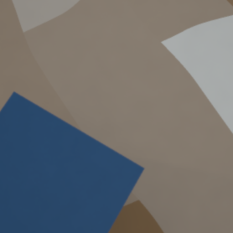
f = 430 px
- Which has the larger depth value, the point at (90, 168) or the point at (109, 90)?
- Ranking the point at (90, 168) and the point at (109, 90) by depth, the farther comes out as the point at (109, 90).
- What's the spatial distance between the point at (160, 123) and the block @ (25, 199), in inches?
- Between the point at (160, 123) and the block @ (25, 199), the distance is 3.1 inches.
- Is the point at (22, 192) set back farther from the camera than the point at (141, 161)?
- no
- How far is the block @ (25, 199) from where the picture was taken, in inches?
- The distance between the lens and the block @ (25, 199) is 4.5 inches.
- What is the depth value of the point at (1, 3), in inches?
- From the lens, the point at (1, 3) is about 7.4 inches away.
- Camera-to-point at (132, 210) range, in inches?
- The distance between the camera and the point at (132, 210) comes out to 6.6 inches.
